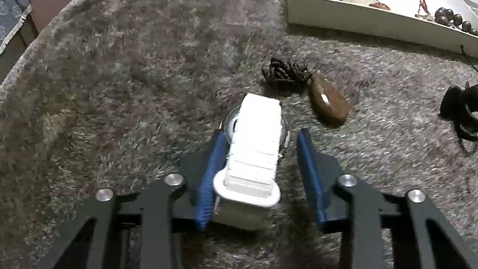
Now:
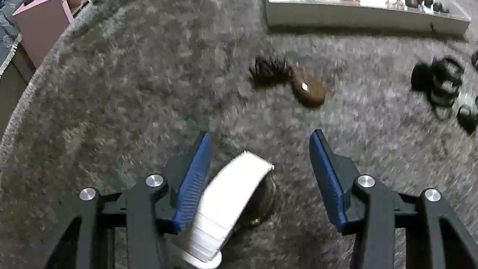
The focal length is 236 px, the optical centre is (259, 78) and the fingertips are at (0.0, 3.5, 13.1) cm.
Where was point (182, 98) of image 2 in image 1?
[178, 95]
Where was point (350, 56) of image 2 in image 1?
[377, 69]
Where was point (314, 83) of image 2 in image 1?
[336, 96]
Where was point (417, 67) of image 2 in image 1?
[450, 91]
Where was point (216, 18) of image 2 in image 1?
[230, 8]
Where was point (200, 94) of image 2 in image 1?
[199, 93]
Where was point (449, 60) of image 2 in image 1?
out of view
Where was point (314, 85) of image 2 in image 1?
[336, 98]
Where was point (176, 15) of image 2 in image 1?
[186, 0]
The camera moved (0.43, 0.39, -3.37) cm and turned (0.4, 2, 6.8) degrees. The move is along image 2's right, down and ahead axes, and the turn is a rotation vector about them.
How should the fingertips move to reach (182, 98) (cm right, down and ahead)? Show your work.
Same point in image 1: (178, 95)
Lens distortion: too large to triangulate
Depth by eye ≈ 19.4 cm
Right of the camera ≈ -6.6 cm
Down from the camera ≈ 1.7 cm
From the fingertips = (right, down, depth) - fingertips = (-6.6, 1.7, 19.4) - (0.0, 3.5, 13.1) = (-6.6, -1.8, 6.3) cm
Between the fingers? no
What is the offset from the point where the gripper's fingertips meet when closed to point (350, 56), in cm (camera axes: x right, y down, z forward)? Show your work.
Same point in image 1: (377, 69)
Lens distortion: too large to triangulate
Depth by eye ≈ 23.3 cm
Right of the camera ≈ 9.4 cm
Down from the camera ≈ -2.3 cm
From the fingertips = (right, down, depth) - fingertips = (9.4, -2.3, 23.3) - (0.0, 3.5, 13.1) = (9.4, -5.8, 10.2) cm
Between the fingers? no
